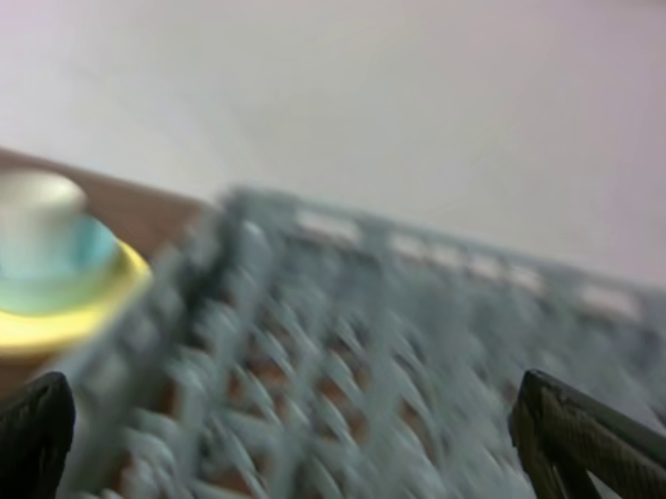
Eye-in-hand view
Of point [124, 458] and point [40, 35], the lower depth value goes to point [124, 458].
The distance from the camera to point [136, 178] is 0.629 m.
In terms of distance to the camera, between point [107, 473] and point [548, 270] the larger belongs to point [548, 270].
